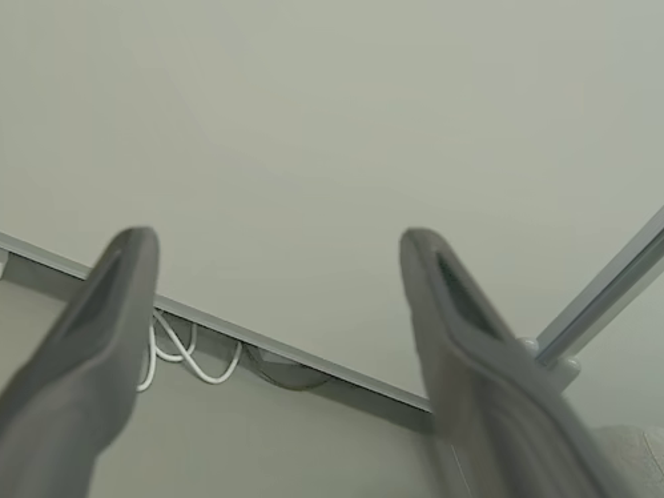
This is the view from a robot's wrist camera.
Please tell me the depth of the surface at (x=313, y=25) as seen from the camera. 65.3 cm
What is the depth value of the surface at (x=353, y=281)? 84.2 cm
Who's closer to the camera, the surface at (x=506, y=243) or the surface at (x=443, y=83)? the surface at (x=443, y=83)
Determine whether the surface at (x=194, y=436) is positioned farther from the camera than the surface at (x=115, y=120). yes
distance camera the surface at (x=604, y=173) 78.7 cm
